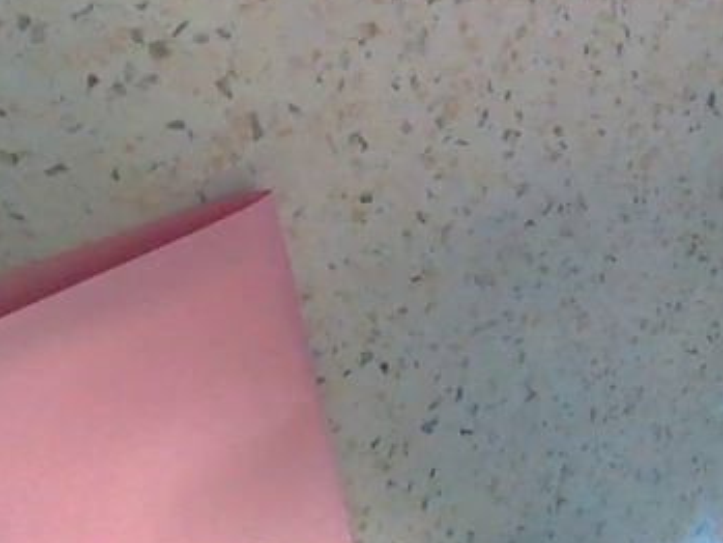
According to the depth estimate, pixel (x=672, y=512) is 25.2 centimetres from the camera.
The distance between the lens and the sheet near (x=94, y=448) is 12.8 centimetres.
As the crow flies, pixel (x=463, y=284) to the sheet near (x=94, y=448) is 8.4 centimetres.
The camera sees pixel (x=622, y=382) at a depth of 21.9 centimetres.
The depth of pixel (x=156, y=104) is 12.3 centimetres.
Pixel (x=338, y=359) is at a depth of 15.7 centimetres.
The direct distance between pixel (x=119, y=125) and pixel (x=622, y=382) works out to 15.2 centimetres.
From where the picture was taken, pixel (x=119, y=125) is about 12.0 centimetres away.
